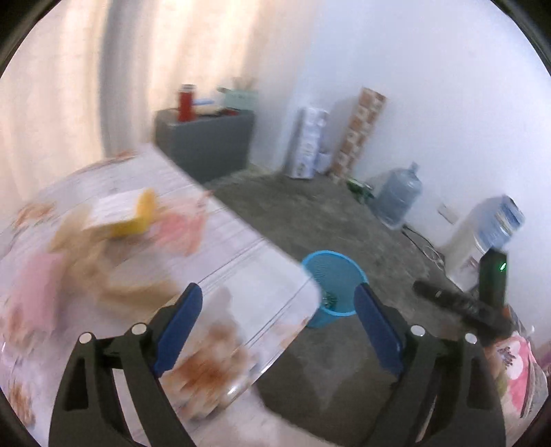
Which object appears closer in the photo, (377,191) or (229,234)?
(229,234)

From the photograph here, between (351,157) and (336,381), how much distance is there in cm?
138.4

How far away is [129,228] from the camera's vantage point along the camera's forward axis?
248 mm

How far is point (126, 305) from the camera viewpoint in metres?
0.198

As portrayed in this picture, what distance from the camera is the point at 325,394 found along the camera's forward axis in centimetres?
50.9

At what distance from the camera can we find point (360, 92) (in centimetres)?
119.9

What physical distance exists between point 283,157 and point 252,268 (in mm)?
1260

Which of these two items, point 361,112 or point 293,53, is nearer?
point 293,53

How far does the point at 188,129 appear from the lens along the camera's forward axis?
888mm

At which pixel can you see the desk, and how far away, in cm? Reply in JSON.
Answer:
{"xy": [220, 248], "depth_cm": 29.9}

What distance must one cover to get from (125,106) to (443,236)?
7.059 ft

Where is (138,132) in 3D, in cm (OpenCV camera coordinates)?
(-69.4, -49.7, 82.7)

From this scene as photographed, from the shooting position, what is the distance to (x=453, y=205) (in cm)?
109.5

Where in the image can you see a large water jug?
(399, 198)

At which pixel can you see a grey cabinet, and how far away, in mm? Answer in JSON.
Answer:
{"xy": [205, 144], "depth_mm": 1025}

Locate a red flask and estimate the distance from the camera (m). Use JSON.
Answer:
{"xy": [186, 107], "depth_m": 0.837}

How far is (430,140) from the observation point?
1039mm

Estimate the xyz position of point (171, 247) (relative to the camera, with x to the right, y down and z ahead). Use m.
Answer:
(-0.148, 0.025, 0.278)

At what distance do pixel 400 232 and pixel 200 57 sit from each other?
1.722 m

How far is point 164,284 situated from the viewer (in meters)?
0.234
